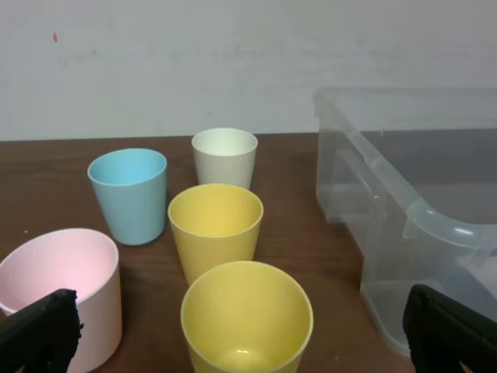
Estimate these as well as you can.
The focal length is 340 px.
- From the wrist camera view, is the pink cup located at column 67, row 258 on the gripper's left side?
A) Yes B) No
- A
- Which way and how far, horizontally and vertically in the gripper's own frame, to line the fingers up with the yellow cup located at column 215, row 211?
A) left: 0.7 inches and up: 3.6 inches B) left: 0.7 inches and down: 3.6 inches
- B
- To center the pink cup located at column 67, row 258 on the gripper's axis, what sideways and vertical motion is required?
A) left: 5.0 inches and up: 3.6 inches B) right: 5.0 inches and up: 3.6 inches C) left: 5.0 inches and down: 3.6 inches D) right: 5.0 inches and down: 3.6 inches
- C
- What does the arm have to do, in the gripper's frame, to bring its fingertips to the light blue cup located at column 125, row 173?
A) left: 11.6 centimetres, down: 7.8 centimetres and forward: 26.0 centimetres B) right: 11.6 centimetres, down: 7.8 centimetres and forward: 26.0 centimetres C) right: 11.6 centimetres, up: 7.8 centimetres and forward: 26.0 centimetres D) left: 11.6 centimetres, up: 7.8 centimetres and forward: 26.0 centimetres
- A
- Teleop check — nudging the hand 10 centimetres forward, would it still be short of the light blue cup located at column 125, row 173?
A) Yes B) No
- A
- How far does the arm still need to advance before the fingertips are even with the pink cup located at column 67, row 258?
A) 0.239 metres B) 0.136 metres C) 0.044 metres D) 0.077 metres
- B
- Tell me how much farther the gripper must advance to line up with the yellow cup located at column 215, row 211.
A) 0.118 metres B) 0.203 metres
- B
